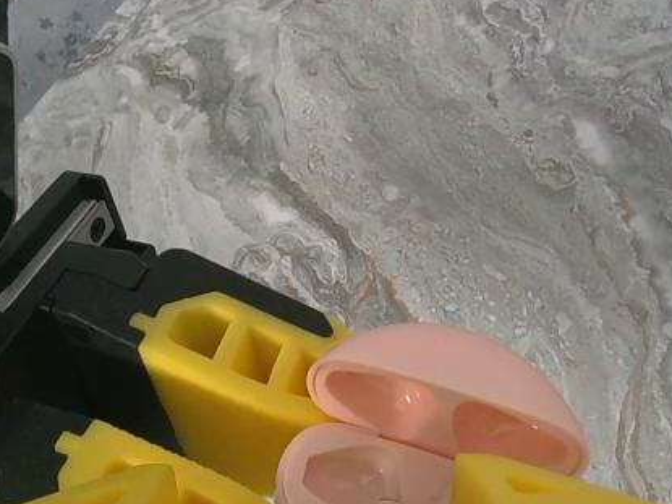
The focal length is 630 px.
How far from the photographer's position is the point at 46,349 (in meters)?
0.120

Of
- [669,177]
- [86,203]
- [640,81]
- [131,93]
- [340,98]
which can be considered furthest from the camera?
[131,93]

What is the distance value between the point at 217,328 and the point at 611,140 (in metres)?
0.288

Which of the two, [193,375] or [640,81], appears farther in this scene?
[640,81]

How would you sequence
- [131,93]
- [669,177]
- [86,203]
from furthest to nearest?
[131,93] → [669,177] → [86,203]

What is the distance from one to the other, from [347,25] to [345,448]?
1.296 ft

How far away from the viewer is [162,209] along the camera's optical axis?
456 mm

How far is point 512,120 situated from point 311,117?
0.442 feet

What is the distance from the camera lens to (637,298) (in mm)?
310

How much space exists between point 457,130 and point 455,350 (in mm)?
299

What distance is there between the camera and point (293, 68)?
1.499 feet

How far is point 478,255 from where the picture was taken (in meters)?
0.349

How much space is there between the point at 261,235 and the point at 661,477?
0.838 feet

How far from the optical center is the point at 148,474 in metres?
0.084

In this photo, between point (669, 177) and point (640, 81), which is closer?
point (669, 177)

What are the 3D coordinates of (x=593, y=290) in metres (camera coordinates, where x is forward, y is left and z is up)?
(0.319, -0.127, -0.019)

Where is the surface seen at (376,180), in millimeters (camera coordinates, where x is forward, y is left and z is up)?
(393, -25, 44)

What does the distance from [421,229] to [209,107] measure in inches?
8.10

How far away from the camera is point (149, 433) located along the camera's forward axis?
0.137 meters

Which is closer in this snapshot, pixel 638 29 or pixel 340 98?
pixel 638 29

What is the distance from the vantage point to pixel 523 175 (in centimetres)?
35.7

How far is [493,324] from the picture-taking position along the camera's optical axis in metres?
0.332

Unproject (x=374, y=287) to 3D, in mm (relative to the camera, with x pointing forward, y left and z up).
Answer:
(366, -22, -21)
